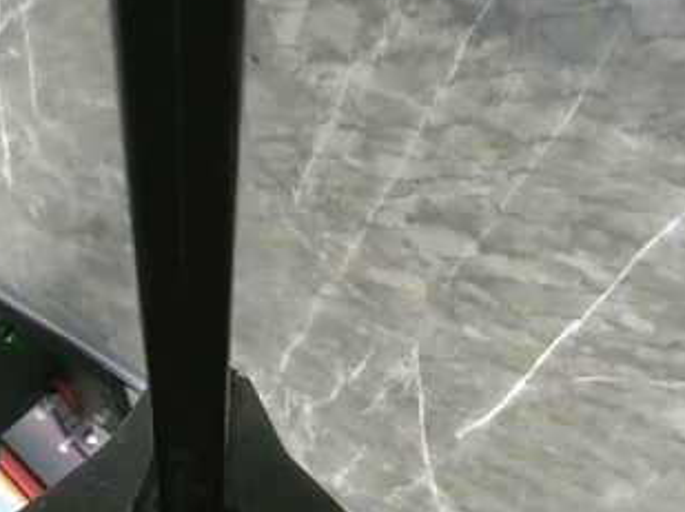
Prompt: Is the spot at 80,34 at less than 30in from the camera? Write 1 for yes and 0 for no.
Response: 1

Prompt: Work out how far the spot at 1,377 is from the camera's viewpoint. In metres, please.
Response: 0.584m.

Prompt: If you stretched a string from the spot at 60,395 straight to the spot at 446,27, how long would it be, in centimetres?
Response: 47.8cm.

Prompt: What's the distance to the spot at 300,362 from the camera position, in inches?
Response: 16.1in.

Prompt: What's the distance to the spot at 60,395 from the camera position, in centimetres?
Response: 62.9cm.

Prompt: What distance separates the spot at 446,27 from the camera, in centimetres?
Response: 25.0cm.

